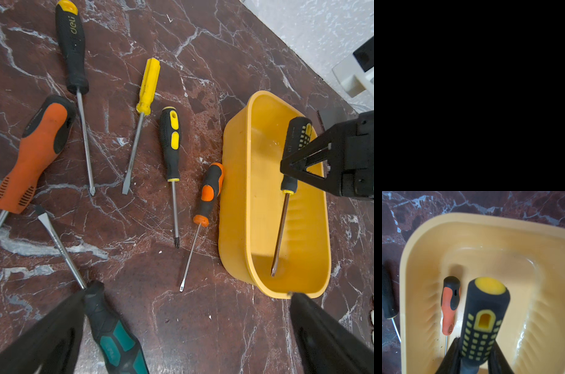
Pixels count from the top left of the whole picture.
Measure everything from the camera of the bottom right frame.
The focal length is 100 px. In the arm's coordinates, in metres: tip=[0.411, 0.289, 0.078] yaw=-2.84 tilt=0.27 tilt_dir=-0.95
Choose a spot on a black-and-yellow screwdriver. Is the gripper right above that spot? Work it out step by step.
Black-and-yellow screwdriver: pixel (482, 317)
Where the gripper would land: (473, 341)
Error right in the picture ≈ 0.007 m
Error up in the picture ≈ 0.041 m
Picture right, in the arm's axes = (cos(yaw), sin(yaw)) = (cos(-2.84), sin(-2.84)) = (-0.955, -0.297)
Picture up, in the arm's axes = (-sin(yaw), cos(yaw)) = (0.297, -0.955)
Move = error right · picture right + error up · picture up = 0.007 · (-0.955, -0.297) + 0.041 · (0.297, -0.955) = (0.005, -0.041) m
Goal = tip + move = (0.411, 0.289) + (0.005, -0.041) = (0.416, 0.248) m
Length of the move = √(0.005² + (-0.041)²) = 0.041 m
Lined up (within 0.02 m)? 0.041 ≥ 0.02, so no
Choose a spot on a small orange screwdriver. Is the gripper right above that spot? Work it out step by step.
Small orange screwdriver: pixel (449, 305)
Where the gripper would land: (473, 341)
Error right in the picture ≈ -0.036 m
Error up in the picture ≈ 0.015 m
Picture right, in the arm's axes = (cos(yaw), sin(yaw)) = (cos(-2.84), sin(-2.84)) = (-0.955, -0.297)
Picture up, in the arm's axes = (-sin(yaw), cos(yaw)) = (0.297, -0.955)
Move = error right · picture right + error up · picture up = -0.036 · (-0.955, -0.297) + 0.015 · (0.297, -0.955) = (0.039, -0.004) m
Goal = tip + move = (0.411, 0.289) + (0.039, -0.004) = (0.450, 0.285) m
Length of the move = √(0.039² + (-0.004)²) = 0.039 m
Lined up (within 0.02 m)? 0.039 ≥ 0.02, so no
